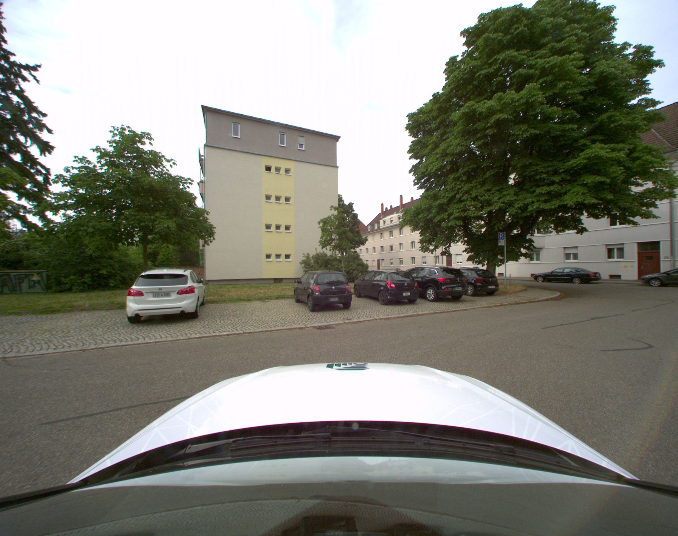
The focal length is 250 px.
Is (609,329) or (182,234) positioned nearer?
(609,329)

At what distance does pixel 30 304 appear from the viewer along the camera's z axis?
34.7 ft

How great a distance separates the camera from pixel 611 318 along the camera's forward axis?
729 centimetres

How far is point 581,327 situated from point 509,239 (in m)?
12.1

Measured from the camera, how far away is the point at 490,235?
55.5ft

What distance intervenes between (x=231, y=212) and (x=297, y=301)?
1498cm

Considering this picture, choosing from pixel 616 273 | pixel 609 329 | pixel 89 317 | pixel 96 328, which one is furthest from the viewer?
pixel 616 273

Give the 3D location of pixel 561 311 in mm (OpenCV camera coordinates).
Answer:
(7427, 1528, 8654)

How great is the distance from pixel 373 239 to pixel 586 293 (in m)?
49.0

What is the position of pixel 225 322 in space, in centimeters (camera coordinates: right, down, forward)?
(-358, 167, 769)

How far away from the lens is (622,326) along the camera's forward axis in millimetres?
6349

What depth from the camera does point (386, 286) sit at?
10.6 m

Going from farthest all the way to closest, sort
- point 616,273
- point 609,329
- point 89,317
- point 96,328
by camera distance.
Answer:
point 616,273
point 89,317
point 96,328
point 609,329

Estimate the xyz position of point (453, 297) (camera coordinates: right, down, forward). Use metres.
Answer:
(5.39, 1.48, 12.44)

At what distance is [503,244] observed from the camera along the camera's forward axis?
47.5 feet

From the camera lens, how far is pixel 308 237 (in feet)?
83.5

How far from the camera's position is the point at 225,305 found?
35.4 ft

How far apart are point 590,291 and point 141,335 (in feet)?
70.2

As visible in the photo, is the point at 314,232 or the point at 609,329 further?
the point at 314,232

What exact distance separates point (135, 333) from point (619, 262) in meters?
34.5

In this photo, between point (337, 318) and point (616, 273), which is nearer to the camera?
point (337, 318)

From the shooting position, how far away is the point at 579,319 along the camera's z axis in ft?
23.6

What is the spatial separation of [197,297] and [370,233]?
56.6 meters
